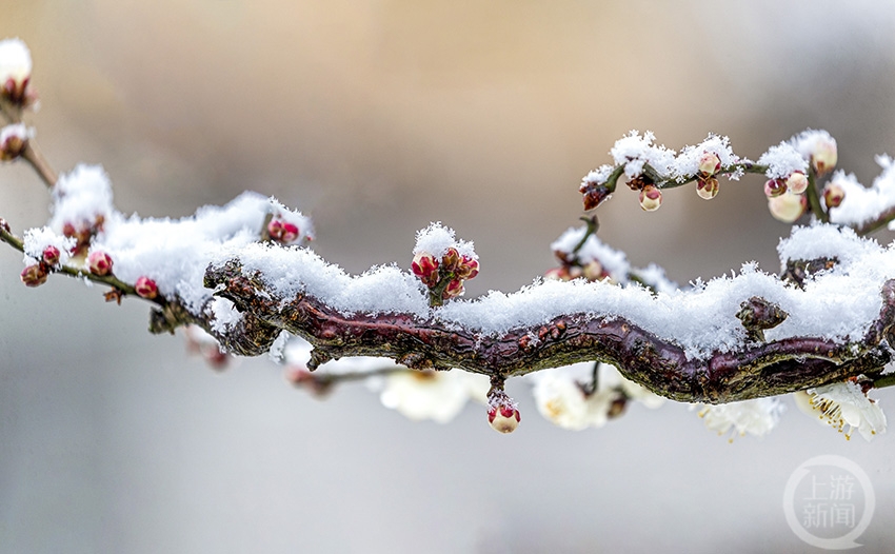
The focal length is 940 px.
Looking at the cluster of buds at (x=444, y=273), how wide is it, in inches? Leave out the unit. 0.5
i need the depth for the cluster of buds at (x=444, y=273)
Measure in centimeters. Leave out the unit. 19.0
